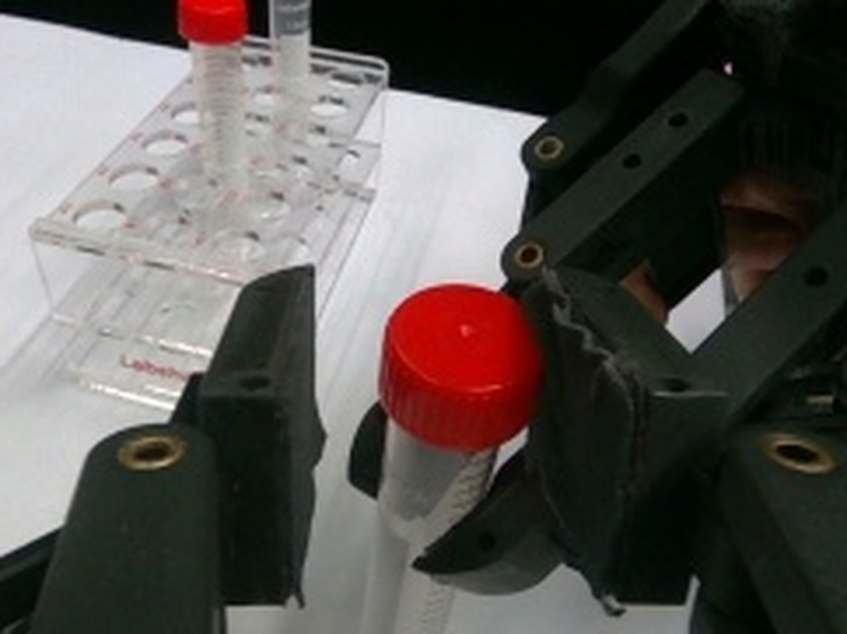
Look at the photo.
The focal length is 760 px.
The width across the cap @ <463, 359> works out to 2.0 centimeters.
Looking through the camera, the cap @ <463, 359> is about 9.6 centimeters away.
